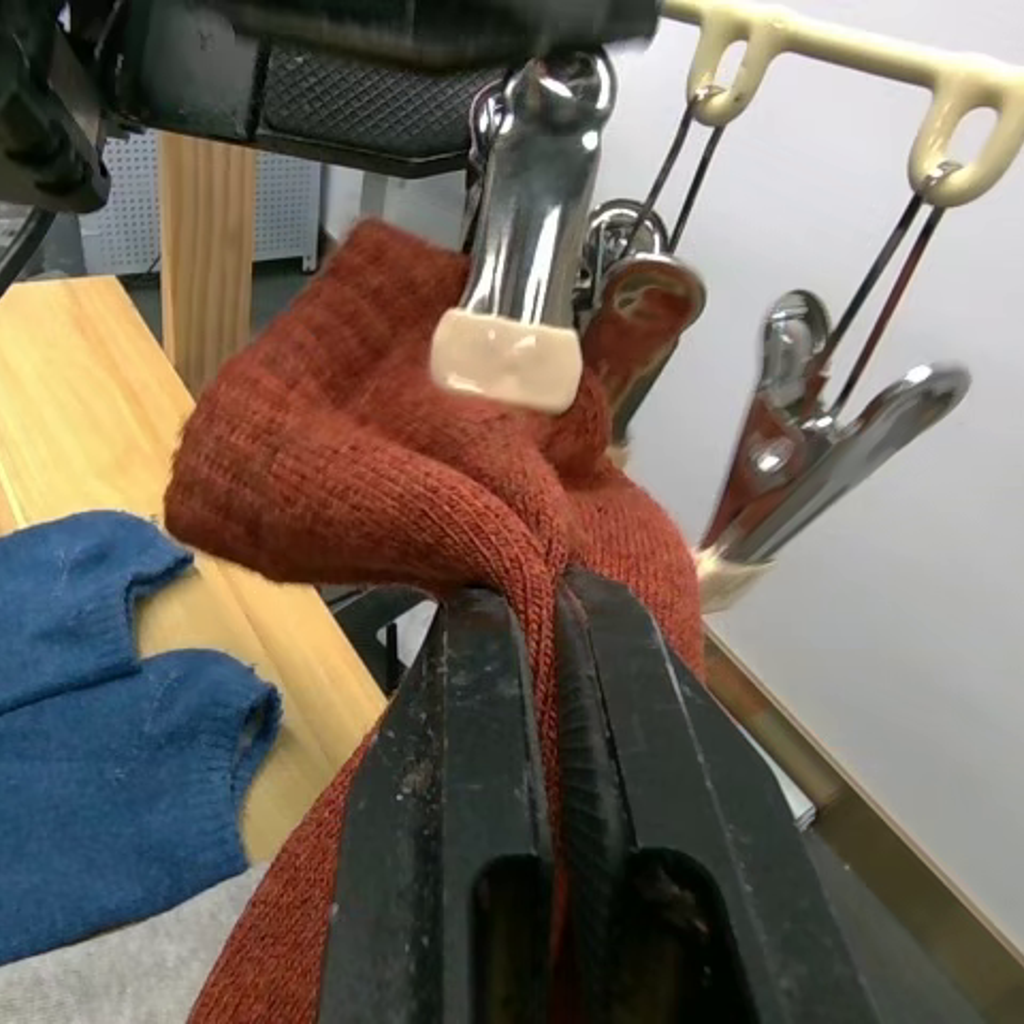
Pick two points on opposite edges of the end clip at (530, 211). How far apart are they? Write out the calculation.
Actual span ≈ 4.4 cm
Opposite edges: (499, 402), (556, 57)
Span in the image = √((556 - 499)² + (402 - 57)²) = 350 px
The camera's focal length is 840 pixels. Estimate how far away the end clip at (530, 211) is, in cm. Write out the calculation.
Depth = focal length × actual span / span in the image = 840 × 4.4 / 350 = 10.6 cm
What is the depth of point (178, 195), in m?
0.418
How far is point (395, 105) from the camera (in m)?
0.121
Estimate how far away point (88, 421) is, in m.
0.419
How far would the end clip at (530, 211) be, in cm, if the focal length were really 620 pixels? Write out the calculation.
Depth = focal length × actual span / span in the image = 620 × 4.4 / 350 = 7.8 cm
